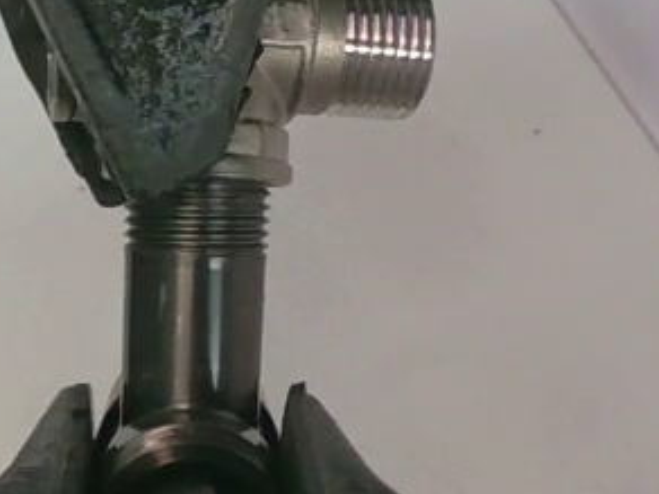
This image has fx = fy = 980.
I wonder if point (463, 334) is further away from the camera than point (134, 43). Reply YES or NO. YES
What's the range from the camera to point (393, 256) in centimetres? 54.5 centimetres
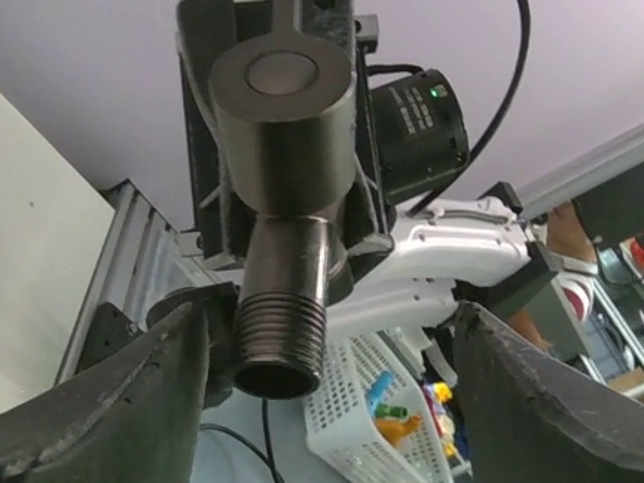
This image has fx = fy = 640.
I wonder if point (164, 338) is further away from the camera than point (620, 168). Reply YES or NO. NO
What's the range from the camera to point (324, 232) in centimetres? 15.1 centimetres
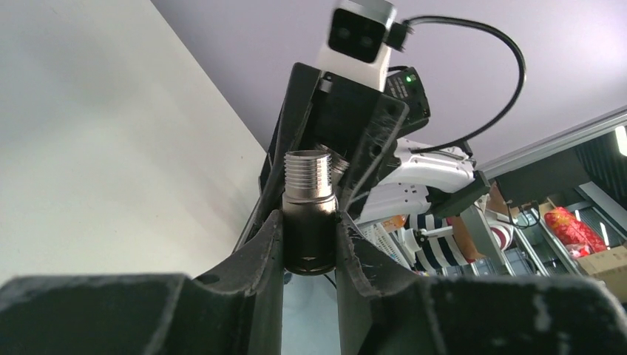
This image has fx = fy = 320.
I wonder if point (540, 24) is further away from the camera than point (63, 75). Reply YES or NO. YES
What's the range from the camera to point (230, 171) in centimetres? 65.0 centimetres
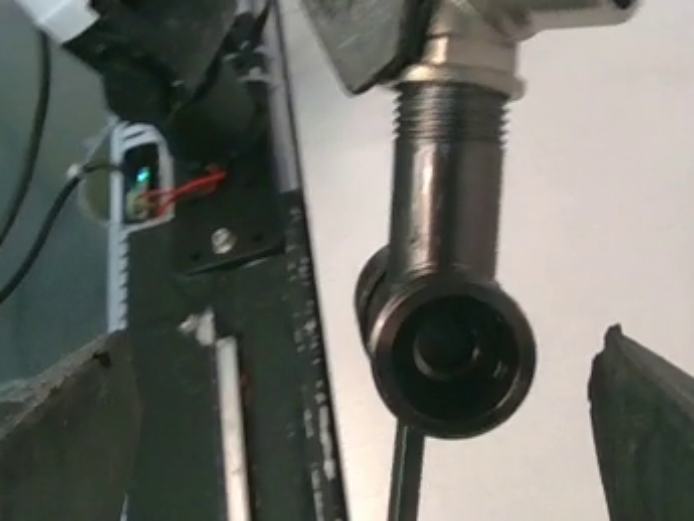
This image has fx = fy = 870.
I wonder if point (421, 97) is further away from the camera than point (214, 69). Reply YES or NO. NO
What's the range from the camera to point (93, 473) in centimetres? 12.1 centimetres
